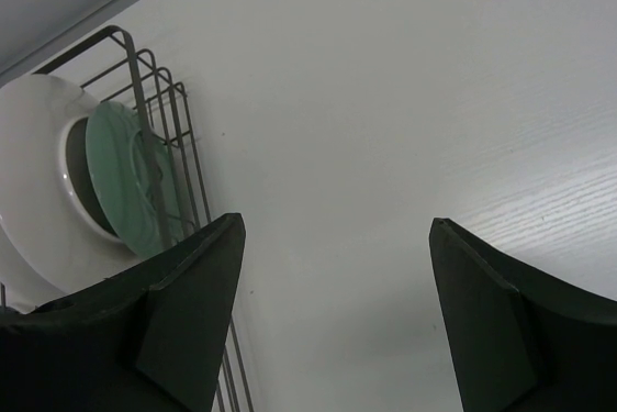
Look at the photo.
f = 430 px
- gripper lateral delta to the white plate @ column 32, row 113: 229 millimetres left
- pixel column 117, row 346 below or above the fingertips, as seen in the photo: Below
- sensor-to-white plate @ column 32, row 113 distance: 321 millimetres
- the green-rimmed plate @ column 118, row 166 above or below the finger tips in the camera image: Above
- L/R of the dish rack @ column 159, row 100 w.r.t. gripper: Left
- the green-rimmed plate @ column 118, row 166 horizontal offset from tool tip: 176 millimetres left
